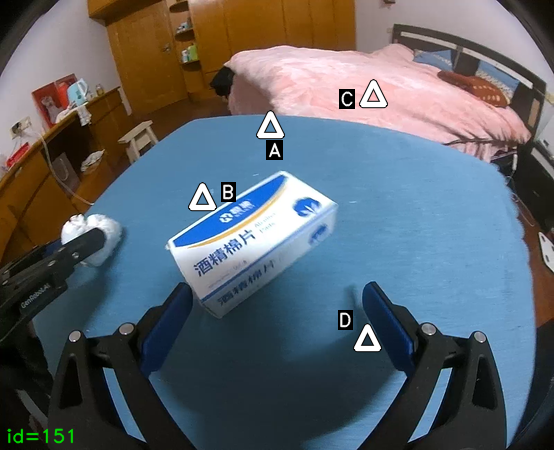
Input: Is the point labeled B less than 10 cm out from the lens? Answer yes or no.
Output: no
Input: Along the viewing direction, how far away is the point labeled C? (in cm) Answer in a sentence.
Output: In camera coordinates, the point labeled C has a depth of 40.2 cm.
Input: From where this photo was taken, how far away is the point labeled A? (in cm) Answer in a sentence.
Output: The point labeled A sits 30.0 cm from the camera.
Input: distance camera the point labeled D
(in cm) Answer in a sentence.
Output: The range from the camera to the point labeled D is 10.7 cm.
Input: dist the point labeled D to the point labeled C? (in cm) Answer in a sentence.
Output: The 3D distance between the point labeled D and the point labeled C comes to 52.1 cm.
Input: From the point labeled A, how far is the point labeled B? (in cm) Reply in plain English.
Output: Straight-line distance, the point labeled A to the point labeled B: 17.1 cm.
